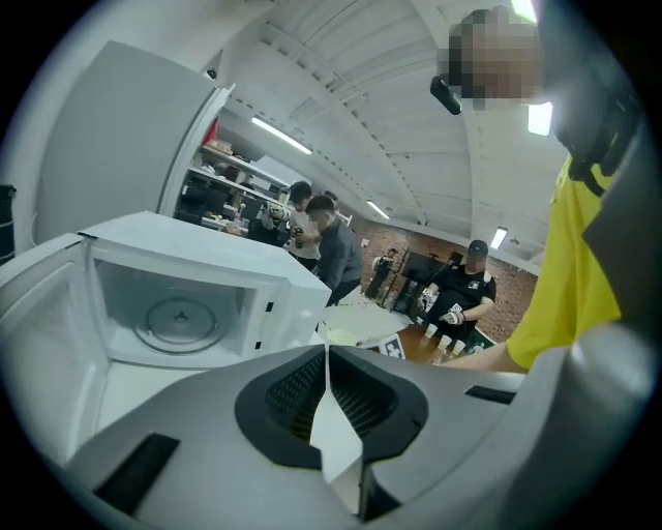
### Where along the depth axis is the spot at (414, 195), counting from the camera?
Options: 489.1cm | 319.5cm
319.5cm

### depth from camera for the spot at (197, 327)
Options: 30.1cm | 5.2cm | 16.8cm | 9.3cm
30.1cm

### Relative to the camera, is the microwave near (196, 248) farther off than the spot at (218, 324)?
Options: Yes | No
No

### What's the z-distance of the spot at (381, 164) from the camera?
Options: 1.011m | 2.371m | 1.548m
2.371m

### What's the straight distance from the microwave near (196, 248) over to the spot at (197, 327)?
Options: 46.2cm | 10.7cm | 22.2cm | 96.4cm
22.2cm

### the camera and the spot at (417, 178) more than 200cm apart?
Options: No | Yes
Yes

